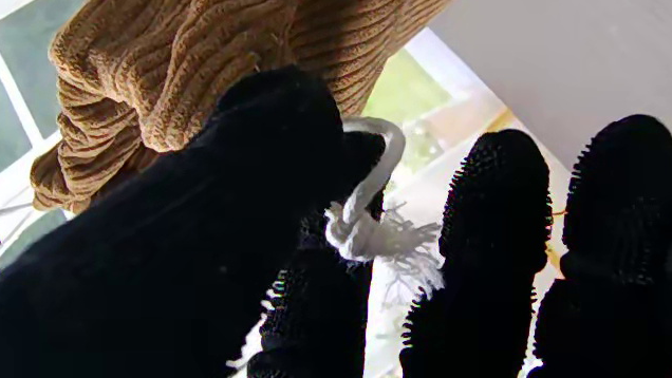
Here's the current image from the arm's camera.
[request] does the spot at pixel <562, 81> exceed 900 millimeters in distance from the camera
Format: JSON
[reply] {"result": false}
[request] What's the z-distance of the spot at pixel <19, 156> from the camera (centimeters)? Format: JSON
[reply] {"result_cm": 66.9}
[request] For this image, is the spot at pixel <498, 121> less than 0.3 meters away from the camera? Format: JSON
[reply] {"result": false}
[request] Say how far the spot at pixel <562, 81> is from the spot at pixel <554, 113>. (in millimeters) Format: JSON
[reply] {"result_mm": 62}
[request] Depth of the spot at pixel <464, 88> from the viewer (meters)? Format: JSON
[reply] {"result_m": 0.569}
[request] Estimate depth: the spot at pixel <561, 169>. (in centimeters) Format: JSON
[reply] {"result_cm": 53.0}
